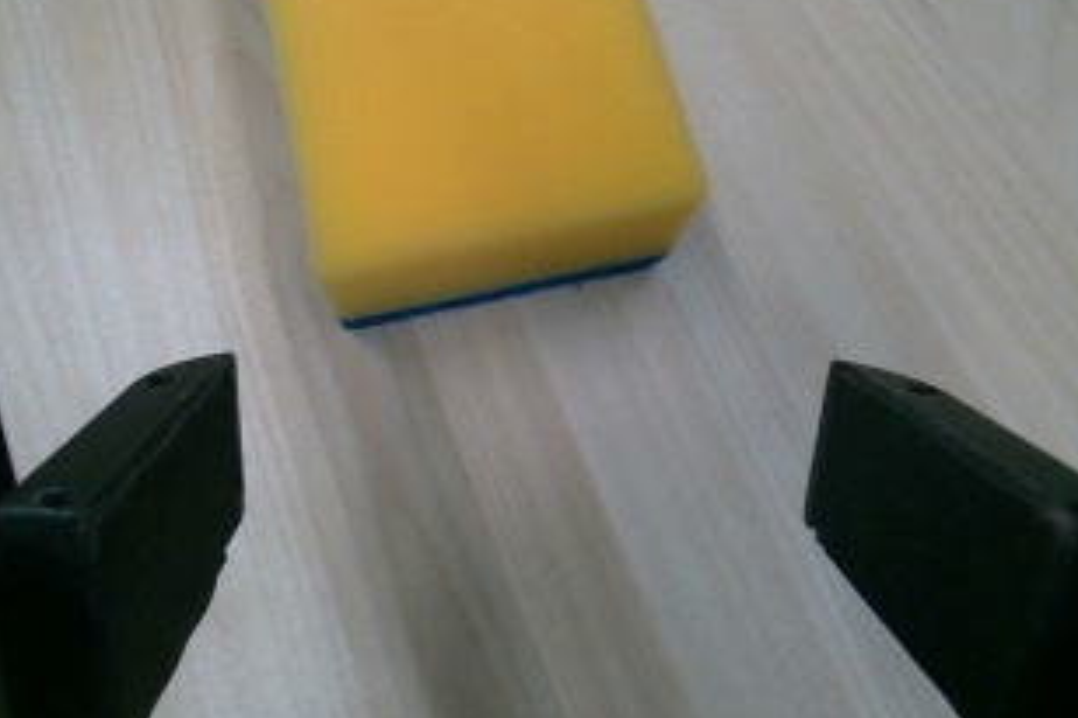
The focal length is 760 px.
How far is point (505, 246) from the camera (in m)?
0.13
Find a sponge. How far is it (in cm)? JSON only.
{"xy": [481, 92], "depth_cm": 13.5}
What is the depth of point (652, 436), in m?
0.15
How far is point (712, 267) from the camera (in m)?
0.16
